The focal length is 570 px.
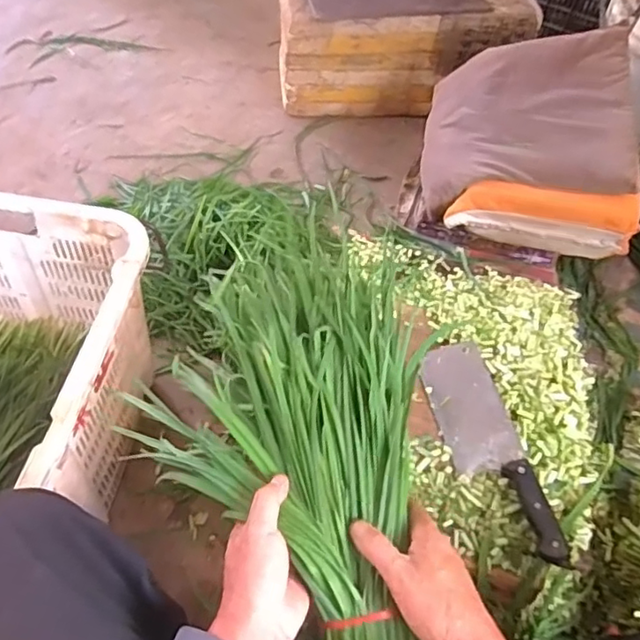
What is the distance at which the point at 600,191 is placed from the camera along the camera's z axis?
38.95 inches

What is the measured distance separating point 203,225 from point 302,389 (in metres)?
0.678

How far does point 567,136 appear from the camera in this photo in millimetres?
1020

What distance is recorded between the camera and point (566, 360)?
2.585 feet

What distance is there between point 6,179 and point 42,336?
0.656 metres

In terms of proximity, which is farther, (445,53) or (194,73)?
(194,73)

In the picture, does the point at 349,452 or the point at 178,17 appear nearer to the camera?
the point at 349,452

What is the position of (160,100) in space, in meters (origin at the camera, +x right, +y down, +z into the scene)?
(-0.457, -0.628, 1.617)

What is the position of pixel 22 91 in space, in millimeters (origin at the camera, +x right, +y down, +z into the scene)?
(-882, -678, 1656)

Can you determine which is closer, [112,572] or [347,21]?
[112,572]

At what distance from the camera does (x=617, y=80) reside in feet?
3.525

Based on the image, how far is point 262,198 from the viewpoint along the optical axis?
1.211 m

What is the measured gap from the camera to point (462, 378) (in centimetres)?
76.0

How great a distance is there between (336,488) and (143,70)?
1.607 meters

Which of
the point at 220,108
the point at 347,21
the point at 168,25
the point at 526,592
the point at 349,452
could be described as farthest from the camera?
the point at 168,25

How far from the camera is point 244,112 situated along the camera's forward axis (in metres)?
1.591

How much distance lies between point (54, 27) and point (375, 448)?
2.004 m

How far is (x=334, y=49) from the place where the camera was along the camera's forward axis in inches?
57.60

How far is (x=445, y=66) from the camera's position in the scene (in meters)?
1.494

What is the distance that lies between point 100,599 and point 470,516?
41.0cm

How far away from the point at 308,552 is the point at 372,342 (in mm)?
201

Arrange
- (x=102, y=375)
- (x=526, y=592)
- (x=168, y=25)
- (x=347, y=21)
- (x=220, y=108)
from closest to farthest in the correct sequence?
(x=526, y=592) → (x=102, y=375) → (x=347, y=21) → (x=220, y=108) → (x=168, y=25)

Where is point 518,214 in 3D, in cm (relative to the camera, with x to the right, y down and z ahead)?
(35.1, -18.8, 103.3)
